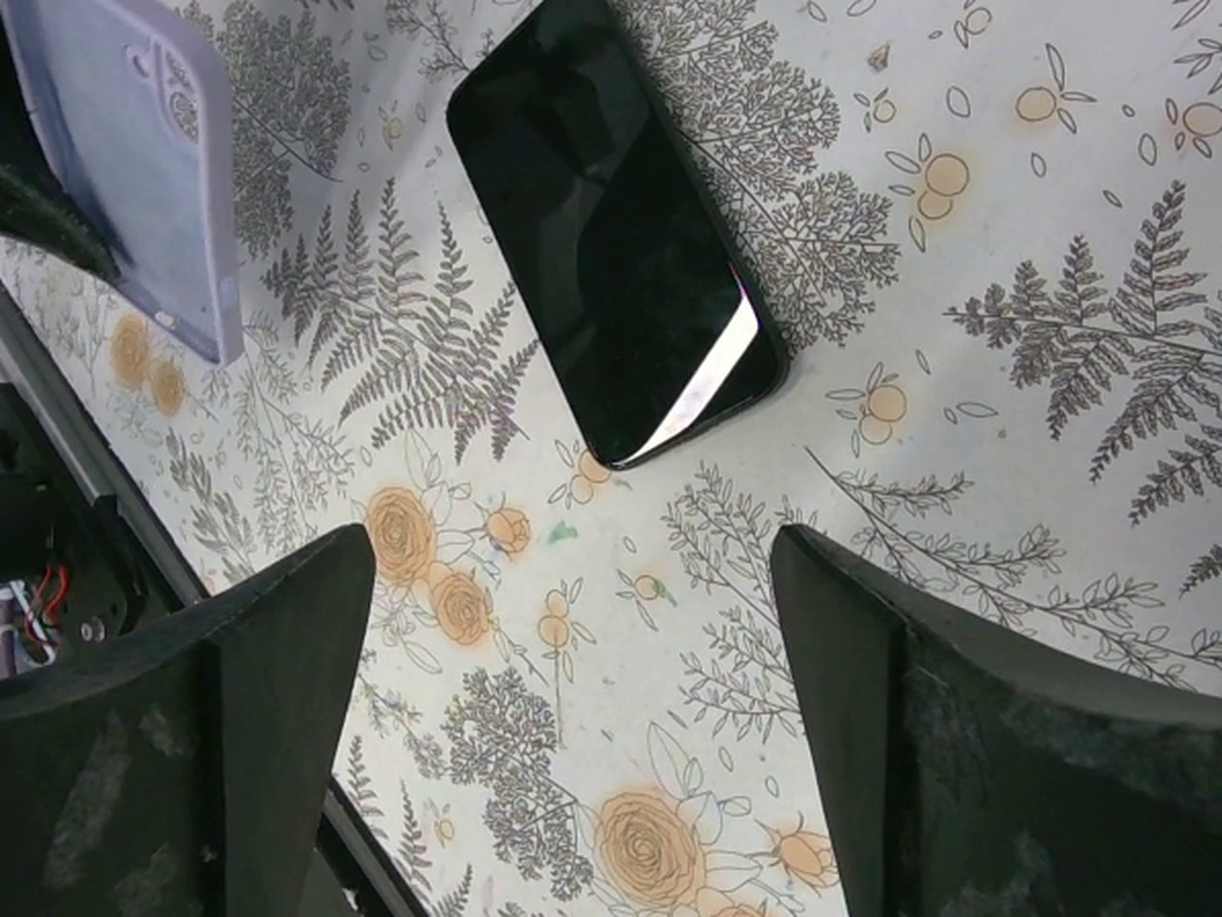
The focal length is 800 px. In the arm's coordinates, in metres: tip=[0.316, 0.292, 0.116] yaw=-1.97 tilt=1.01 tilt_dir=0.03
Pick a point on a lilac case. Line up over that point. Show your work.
Lilac case: pixel (123, 86)
Going straight down, the gripper lands at: (764, 513)
Gap right in the picture ≈ -0.156 m
Gap up in the picture ≈ 0.127 m
Picture right, in the arm's axes = (cos(yaw), sin(yaw)) = (cos(-1.97), sin(-1.97)) = (-0.389, -0.921)
Picture up, in the arm's axes = (-sin(yaw), cos(yaw)) = (0.921, -0.389)
Move = gap right * picture right + gap up * picture up = -0.156 * (-0.389, -0.921) + 0.127 * (0.921, -0.389) = (0.178, 0.094) m
Target = tip + move = (0.316, 0.292) + (0.178, 0.094) = (0.494, 0.386) m
Distance to move = sqrt(0.178^2 + 0.094^2) = 0.201 m
Lined up before the move (within 0.02 m)? 0.201 >= 0.02, so no
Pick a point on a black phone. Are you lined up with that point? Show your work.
Black phone: pixel (656, 328)
Going straight down, the gripper lands at: (764, 513)
Gap right in the picture ≈ -0.030 m
Gap up in the picture ≈ 0.056 m
Picture right, in the arm's axes = (cos(yaw), sin(yaw)) = (cos(-1.97), sin(-1.97)) = (-0.389, -0.921)
Picture up, in the arm's axes = (-sin(yaw), cos(yaw)) = (0.921, -0.389)
Move = gap right * picture right + gap up * picture up = -0.030 * (-0.389, -0.921) + 0.056 * (0.921, -0.389) = (0.063, 0.006) m
Target = tip + move = (0.316, 0.292) + (0.063, 0.006) = (0.379, 0.298) m
Distance to move = sqrt(0.063^2 + 0.006^2) = 0.063 m
Lined up (within 0.02 m)? 0.063 >= 0.02, so no
